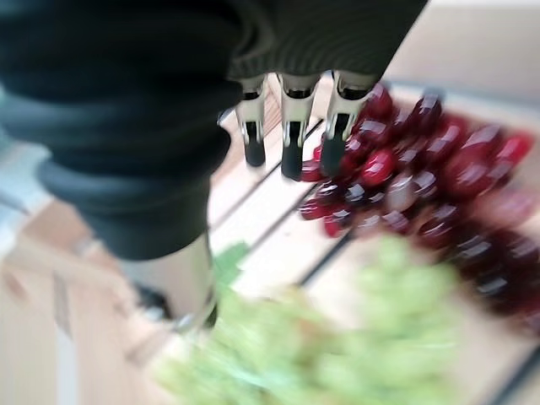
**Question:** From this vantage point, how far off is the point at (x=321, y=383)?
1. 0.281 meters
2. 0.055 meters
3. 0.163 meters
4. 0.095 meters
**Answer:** 3. 0.163 meters

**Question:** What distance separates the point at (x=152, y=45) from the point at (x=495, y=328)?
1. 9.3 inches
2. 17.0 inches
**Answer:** 1. 9.3 inches

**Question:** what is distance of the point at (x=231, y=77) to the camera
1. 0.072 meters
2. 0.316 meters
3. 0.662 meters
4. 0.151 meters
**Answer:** 1. 0.072 meters

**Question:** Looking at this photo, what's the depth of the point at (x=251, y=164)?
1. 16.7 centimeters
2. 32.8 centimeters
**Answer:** 1. 16.7 centimeters

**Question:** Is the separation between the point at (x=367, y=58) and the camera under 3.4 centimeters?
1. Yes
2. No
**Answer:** 2. No

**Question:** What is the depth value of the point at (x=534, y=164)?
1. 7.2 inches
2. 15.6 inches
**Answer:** 1. 7.2 inches

